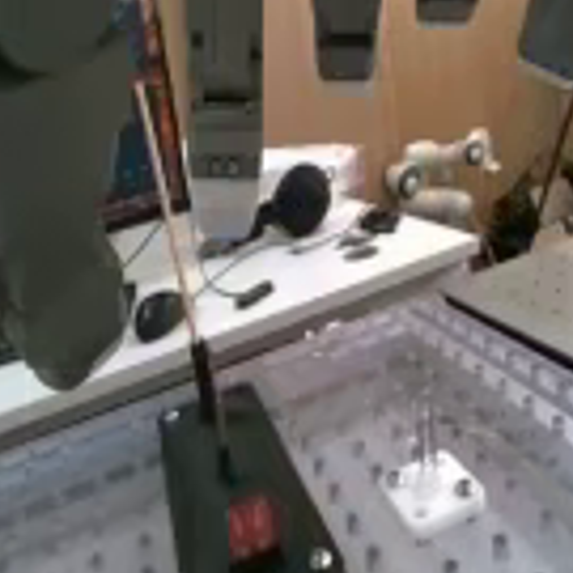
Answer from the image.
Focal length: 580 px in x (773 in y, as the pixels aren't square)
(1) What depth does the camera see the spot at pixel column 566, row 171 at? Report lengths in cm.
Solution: 251.1 centimeters
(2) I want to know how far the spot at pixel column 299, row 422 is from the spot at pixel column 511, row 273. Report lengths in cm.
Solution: 24.9 centimeters
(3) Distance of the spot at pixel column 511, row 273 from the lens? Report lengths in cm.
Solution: 51.7 centimeters
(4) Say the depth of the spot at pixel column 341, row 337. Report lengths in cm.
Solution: 47.7 centimeters
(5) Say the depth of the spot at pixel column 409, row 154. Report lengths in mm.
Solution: 2659 millimeters
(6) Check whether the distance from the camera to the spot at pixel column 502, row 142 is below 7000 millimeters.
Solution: yep
